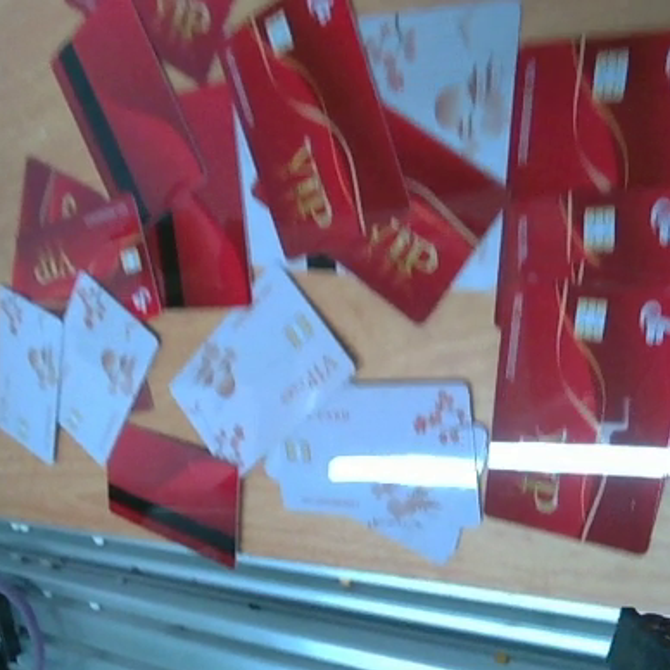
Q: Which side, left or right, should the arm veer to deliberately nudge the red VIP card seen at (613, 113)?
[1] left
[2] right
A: [2] right
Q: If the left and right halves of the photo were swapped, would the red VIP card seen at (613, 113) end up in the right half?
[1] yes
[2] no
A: [2] no
